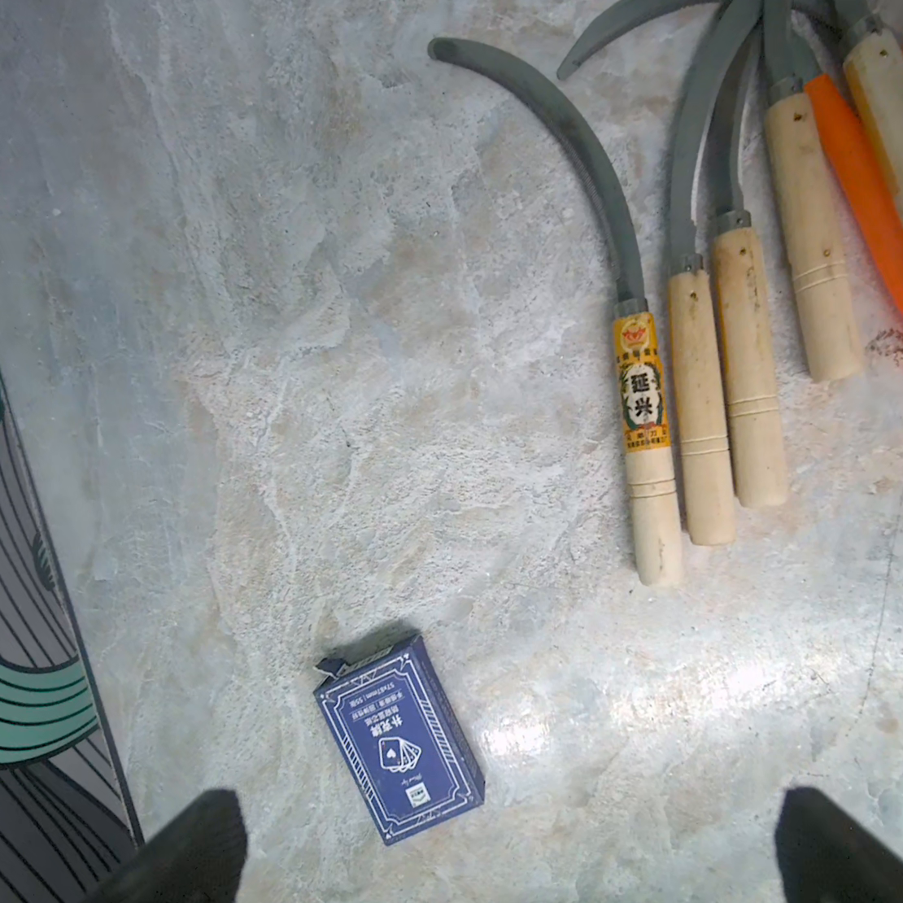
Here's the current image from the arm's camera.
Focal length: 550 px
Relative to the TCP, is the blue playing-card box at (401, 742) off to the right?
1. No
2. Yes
1
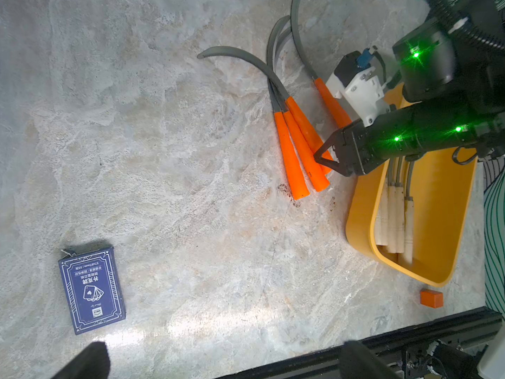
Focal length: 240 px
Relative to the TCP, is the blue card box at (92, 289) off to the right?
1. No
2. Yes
1
